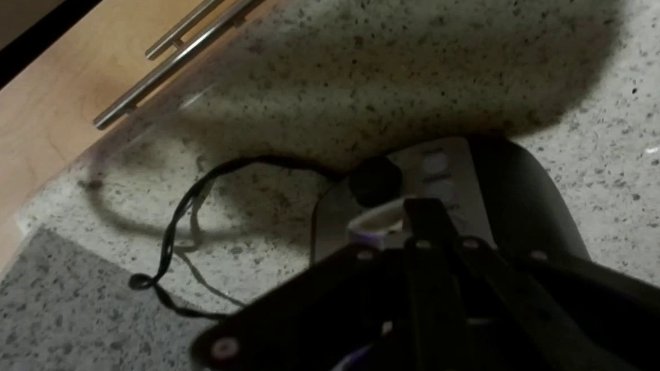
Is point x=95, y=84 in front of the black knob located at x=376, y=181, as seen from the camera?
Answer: no
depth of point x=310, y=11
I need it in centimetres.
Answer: 20.3 centimeters
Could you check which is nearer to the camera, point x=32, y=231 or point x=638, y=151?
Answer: point x=638, y=151
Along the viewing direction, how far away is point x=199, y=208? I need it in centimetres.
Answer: 30.6 centimeters
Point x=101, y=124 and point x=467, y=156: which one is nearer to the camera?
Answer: point x=467, y=156
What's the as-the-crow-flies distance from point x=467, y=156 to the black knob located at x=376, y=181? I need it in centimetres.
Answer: 4.9 centimeters
